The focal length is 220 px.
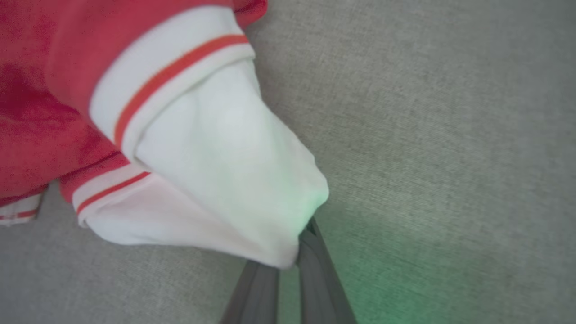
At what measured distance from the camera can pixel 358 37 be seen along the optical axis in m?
0.129

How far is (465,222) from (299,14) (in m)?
0.144

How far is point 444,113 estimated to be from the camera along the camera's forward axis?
112 millimetres

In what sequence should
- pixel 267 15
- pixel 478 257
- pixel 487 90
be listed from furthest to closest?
1. pixel 267 15
2. pixel 487 90
3. pixel 478 257

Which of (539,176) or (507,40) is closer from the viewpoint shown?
(539,176)

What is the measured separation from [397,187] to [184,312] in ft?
0.369

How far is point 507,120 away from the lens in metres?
0.110

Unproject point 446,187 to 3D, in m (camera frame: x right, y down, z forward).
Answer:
(0.073, 0.012, 0.102)

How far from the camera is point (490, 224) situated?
3.83 inches

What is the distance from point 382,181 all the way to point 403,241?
2.7cm

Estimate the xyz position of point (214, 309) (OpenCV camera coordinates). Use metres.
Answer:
(-0.032, 0.066, 0.098)

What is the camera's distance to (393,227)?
100mm

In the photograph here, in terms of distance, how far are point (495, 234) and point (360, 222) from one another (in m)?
0.060

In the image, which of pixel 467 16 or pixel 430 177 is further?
pixel 467 16

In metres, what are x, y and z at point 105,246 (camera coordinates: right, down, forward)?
(-0.092, 0.043, 0.110)

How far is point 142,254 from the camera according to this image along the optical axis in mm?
107

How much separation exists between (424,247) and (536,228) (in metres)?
0.053

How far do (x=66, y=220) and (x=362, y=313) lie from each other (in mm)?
154

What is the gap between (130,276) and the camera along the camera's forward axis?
0.345 feet

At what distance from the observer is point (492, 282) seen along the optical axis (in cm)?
9.2

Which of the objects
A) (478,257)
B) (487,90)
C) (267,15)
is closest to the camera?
(478,257)

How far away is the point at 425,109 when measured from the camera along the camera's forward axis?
0.113m

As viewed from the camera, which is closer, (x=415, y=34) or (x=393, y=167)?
(x=393, y=167)
